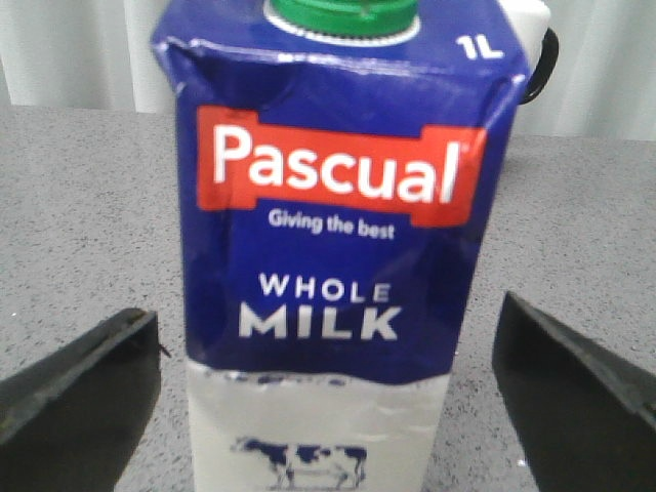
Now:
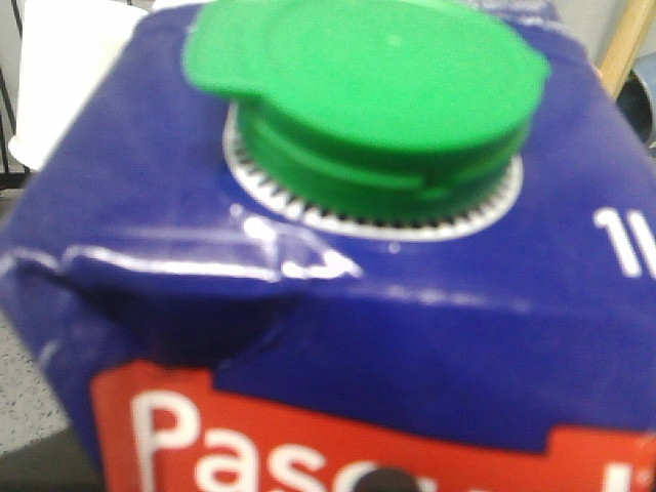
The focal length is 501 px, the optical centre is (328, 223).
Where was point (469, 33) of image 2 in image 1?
out of view
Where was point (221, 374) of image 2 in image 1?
moved
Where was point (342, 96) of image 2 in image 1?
out of view
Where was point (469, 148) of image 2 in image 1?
out of view
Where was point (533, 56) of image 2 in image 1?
out of view
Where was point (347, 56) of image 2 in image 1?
out of view
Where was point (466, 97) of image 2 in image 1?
out of view
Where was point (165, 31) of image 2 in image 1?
out of view
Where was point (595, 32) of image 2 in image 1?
out of view
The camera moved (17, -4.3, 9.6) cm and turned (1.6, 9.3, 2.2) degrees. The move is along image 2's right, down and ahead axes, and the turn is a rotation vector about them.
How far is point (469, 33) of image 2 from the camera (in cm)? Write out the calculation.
Match in image 1: out of view, so can't triangulate
Depth by eye ≈ 8.0 cm
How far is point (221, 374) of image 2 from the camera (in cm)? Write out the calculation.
Match in image 1: it moved, so can't triangulate
Depth by eye ≈ 7.2 cm
